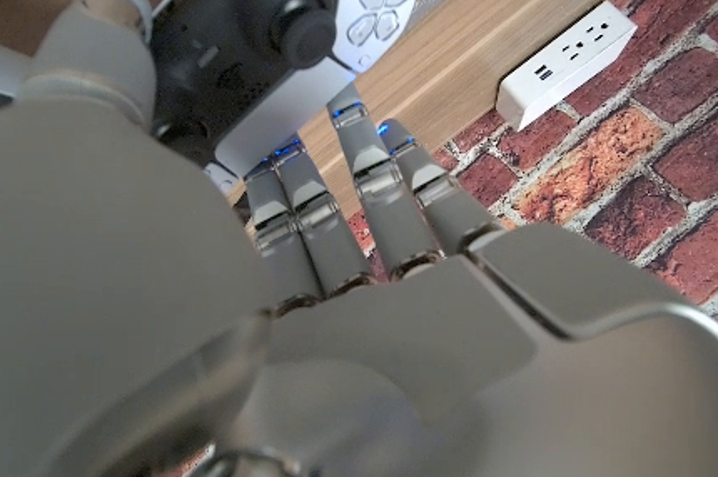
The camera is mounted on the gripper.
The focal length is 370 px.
Input: 9 cm wide hole, the white power strip at <585, 47> pass or not
(Y/N)
Output: Y
Input: Along the viewing direction, how far away is the white power strip at <585, 47>?
Output: 40.8 cm
